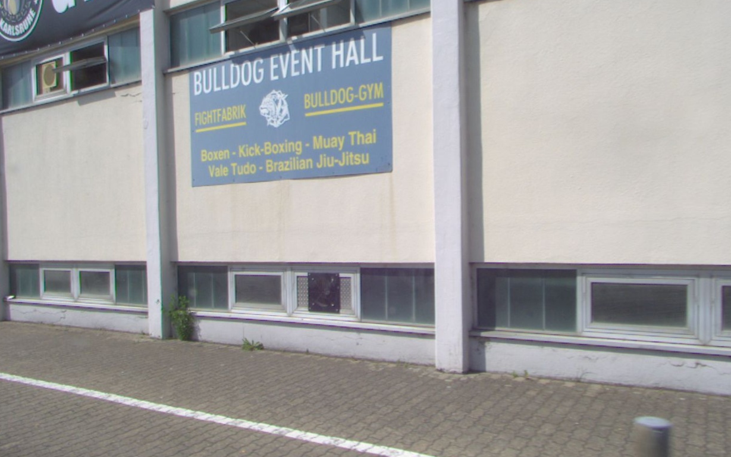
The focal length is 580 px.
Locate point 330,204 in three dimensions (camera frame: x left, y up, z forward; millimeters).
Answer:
(388, 251, 6537)

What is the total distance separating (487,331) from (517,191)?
1311mm

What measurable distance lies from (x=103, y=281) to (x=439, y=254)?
570cm

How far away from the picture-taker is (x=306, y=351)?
6685 millimetres

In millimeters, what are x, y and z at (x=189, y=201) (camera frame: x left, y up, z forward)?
(2319, 339, 7749)

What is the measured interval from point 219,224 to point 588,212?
14.7 feet

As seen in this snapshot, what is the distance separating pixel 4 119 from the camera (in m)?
10.1

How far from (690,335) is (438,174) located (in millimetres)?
2553

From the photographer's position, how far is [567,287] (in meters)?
5.19

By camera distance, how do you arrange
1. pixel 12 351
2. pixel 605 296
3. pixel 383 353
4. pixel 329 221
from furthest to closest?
pixel 12 351
pixel 329 221
pixel 383 353
pixel 605 296

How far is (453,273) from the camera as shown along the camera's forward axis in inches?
220

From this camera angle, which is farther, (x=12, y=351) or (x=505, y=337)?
(x=12, y=351)

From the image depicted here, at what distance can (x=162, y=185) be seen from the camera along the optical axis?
25.8 ft

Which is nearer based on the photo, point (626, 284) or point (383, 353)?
point (626, 284)

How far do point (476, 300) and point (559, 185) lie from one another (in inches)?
51.6

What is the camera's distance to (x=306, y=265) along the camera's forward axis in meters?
6.74

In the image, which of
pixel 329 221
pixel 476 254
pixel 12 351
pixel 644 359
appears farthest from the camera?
pixel 12 351

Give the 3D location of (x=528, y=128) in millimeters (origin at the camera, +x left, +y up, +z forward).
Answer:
(-1491, 876, 5352)

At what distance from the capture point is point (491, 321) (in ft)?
18.3

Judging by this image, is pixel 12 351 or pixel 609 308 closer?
pixel 609 308

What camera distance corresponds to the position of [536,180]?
5329 millimetres

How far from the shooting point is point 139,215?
326 inches

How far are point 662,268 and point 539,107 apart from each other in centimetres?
171
